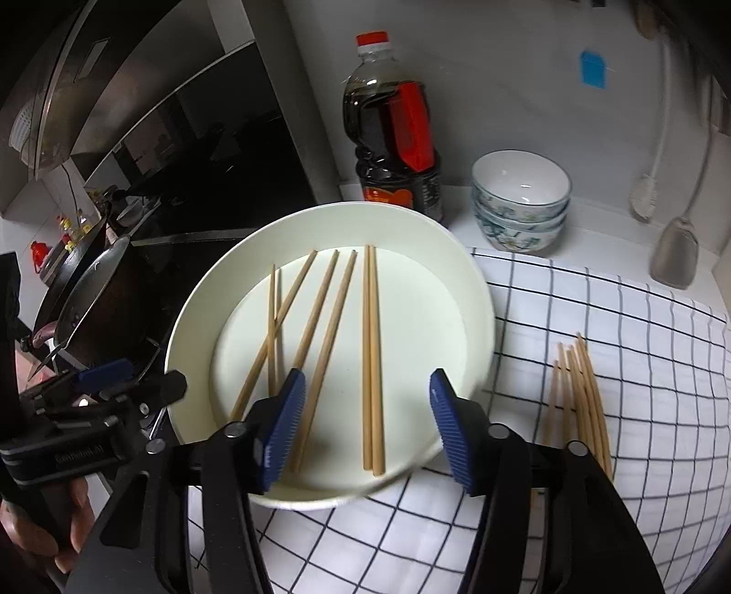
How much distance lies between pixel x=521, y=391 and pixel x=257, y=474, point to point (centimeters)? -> Approximately 22.5 centimeters
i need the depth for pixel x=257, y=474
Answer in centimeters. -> Approximately 6.5 centimeters
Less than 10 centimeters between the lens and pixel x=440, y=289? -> No
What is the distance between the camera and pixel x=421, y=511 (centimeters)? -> Approximately 17.6 centimeters
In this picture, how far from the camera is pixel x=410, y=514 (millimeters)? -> Approximately 175 millimeters
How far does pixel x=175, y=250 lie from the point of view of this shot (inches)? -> Approximately 20.4 inches
